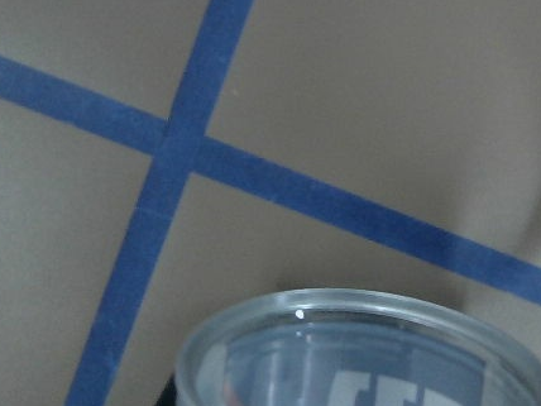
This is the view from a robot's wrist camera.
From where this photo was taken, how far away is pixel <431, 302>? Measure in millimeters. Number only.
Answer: 159
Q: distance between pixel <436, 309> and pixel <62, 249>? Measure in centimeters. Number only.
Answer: 10.0
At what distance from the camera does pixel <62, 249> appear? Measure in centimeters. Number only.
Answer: 15.7
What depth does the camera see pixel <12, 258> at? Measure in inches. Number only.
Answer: 6.2
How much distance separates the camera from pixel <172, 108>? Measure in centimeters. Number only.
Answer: 14.9
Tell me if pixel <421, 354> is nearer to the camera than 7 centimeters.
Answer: nope
